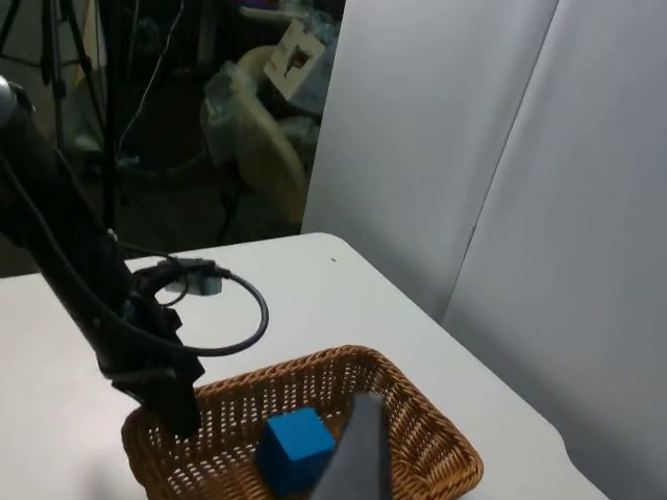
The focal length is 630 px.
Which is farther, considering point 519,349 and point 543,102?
point 519,349

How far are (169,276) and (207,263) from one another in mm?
45

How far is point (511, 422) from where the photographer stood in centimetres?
75.8

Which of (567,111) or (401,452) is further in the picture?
(567,111)

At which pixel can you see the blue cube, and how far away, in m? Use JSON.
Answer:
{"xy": [297, 450], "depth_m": 0.564}

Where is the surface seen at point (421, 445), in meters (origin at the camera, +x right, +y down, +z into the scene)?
(0.089, 0.177, 0.636)

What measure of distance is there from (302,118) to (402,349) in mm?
1406

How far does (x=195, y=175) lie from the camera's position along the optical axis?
2.895 meters

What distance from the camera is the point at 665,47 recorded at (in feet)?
2.081

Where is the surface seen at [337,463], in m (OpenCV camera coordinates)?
(0.001, 0.028, 0.092)

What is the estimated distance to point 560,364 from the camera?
0.804 m

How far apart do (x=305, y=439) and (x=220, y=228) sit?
2029mm

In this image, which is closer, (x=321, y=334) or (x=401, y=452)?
(x=401, y=452)

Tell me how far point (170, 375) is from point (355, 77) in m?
0.699

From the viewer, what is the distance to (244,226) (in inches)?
99.11

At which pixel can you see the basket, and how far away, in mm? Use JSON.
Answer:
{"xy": [417, 417], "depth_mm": 643}

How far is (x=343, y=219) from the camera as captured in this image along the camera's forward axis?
3.778 feet

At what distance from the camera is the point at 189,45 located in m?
2.906

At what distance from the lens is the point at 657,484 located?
2.357 feet
